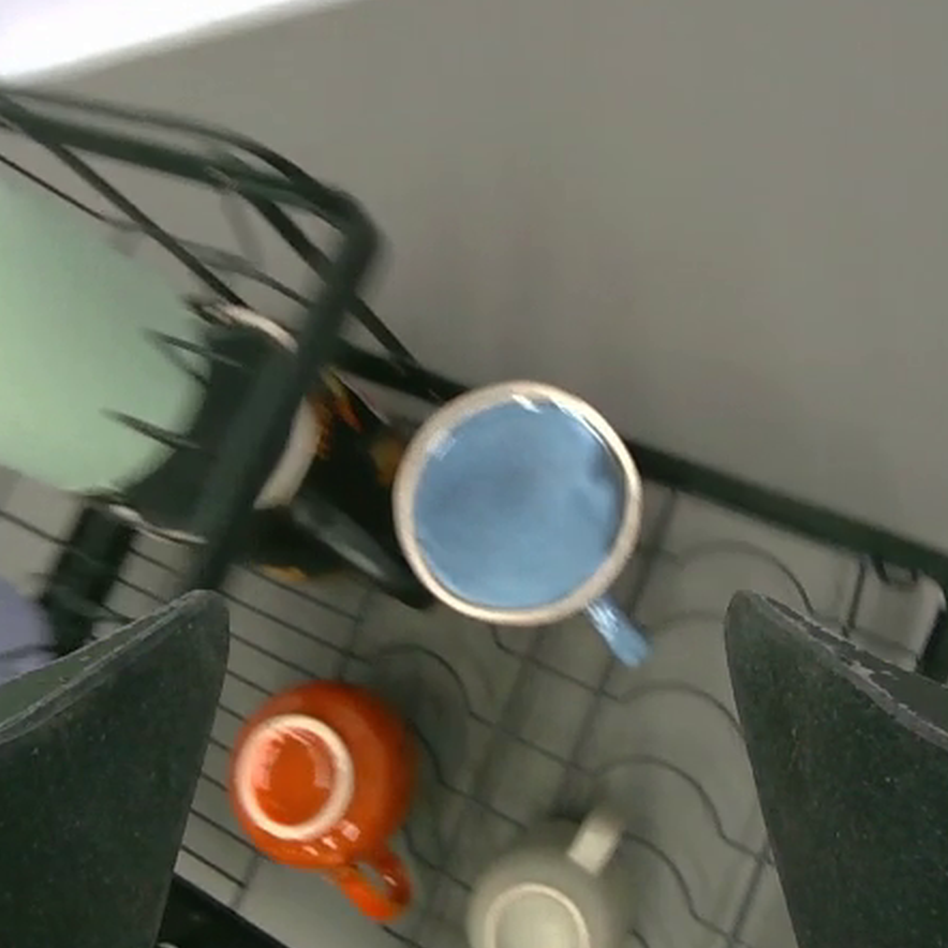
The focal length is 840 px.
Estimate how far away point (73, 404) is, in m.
0.24
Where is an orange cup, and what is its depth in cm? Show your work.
Pixel: (320, 771)
Opposite edges: (319, 872), (323, 684)
Size in pixels = √((323 - 319)² + (872 - 684)²) = 188 px
True size ≈ 7.8 cm
Depth = focal length · true size / size in pixels = 840 · 7.8 / 188 = 34.9 cm
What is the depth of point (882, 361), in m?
0.41
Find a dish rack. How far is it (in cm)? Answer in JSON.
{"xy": [530, 728], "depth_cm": 39.6}
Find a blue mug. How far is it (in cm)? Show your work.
Pixel: (517, 481)
Opposite edges: (511, 382), (524, 624)
Size in pixels = √((524 - 511)² + (624 - 382)²) = 242 px
True size ≈ 9.6 cm
Depth = focal length · true size / size in pixels = 840 · 9.6 / 242 = 33.3 cm
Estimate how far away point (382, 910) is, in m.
0.36
